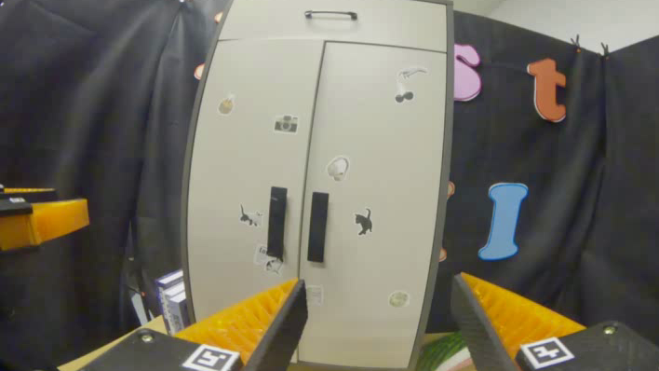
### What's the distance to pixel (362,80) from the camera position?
0.54 m.

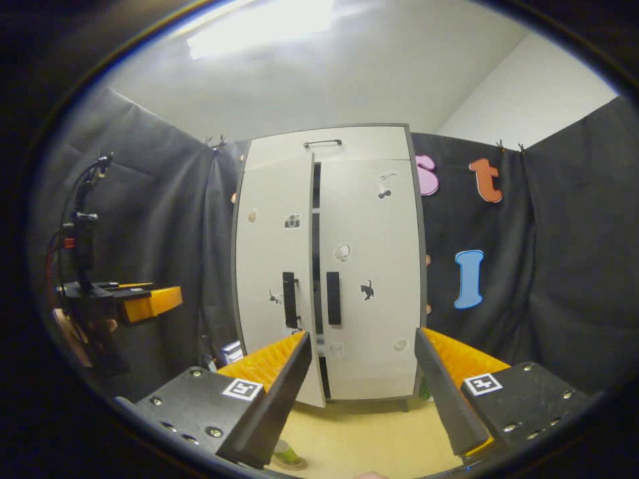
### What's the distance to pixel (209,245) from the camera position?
0.98 m.

